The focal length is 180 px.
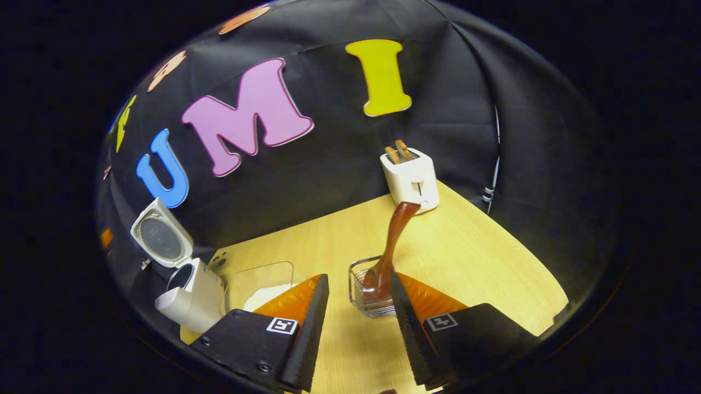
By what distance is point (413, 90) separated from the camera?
0.422 meters

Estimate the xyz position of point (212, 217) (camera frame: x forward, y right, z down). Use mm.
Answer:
(538, -564, 71)

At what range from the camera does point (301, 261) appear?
1.545 ft

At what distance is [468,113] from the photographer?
0.435m

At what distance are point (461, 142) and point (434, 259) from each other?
47.3 cm

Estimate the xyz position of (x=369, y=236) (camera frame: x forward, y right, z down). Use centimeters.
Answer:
(47.9, 4.8, 11.0)

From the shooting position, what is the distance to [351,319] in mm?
265

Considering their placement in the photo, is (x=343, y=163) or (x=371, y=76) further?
(x=343, y=163)

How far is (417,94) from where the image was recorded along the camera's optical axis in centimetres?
43.2

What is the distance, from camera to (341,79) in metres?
0.368

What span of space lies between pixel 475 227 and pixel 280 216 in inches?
25.24

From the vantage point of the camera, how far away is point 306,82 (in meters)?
0.353

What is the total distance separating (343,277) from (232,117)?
0.560m

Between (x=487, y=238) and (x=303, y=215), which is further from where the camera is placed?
(x=303, y=215)

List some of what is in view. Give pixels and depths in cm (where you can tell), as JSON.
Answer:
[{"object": "white toaster", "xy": [411, 178], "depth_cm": 41.7}, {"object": "wooden spoon", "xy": [390, 246]}, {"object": "wire chopstick holder", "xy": [380, 312]}, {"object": "cooker", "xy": [189, 295]}]

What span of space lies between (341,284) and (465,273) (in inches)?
10.59

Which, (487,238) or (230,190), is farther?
(230,190)

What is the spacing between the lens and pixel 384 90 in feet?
1.350
